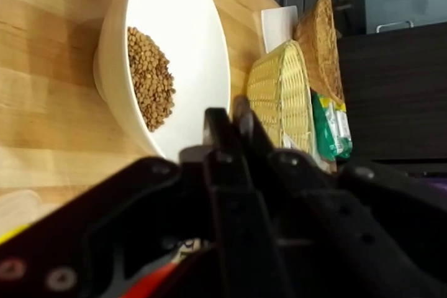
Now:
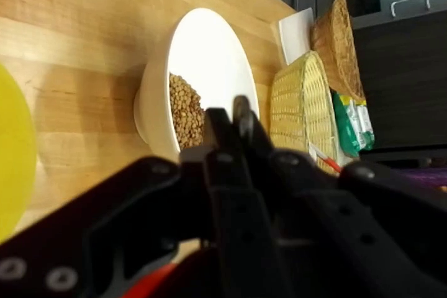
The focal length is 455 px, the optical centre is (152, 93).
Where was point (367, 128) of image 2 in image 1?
[345, 134]
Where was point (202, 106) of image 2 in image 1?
[170, 72]
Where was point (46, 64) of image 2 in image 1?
out of view
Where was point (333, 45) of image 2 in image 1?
[315, 43]
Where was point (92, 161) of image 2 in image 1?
[38, 108]
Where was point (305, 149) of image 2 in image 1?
[280, 138]
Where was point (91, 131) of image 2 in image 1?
[41, 75]
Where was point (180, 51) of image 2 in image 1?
[147, 6]
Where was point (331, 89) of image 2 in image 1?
[311, 87]
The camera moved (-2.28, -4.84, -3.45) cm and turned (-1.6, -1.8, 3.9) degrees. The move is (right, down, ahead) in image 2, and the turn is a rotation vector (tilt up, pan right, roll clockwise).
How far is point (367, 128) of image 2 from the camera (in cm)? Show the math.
In image 1: (345, 134)
Lens distortion: small
Without the rotation = (345, 134) rotated by (1.6, 1.8, -3.9) degrees = (364, 108)
Shift in y = 108 − 128 = -20 px
Pixels from centre = 108 − 93 = 15 px
Depth = (focal length × move down − pixels from centre × move ahead) / shift = (455 × (-4.84) − 15 × (-3.45)) / (-20) = (-2202.2 − (-51.75)) / (-20) = -2150.45 / (-20) = 107.5 cm
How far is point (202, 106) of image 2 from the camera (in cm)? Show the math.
In image 1: (170, 72)
Lens distortion: small
Without the rotation = (170, 72) rotated by (1.6, 1.8, -3.9) degrees = (182, 58)
Shift in y = 58 − 106 = -48 px
Pixels from centre = 58 − 93 = -35 px
Depth = (focal length × move down − pixels from centre × move ahead) / shift = (455 × (-4.84) − (-35) × (-3.45)) / (-48) = (-2202.2 − 120.75) / (-48) = -2322.95 / (-48) = 48.4 cm
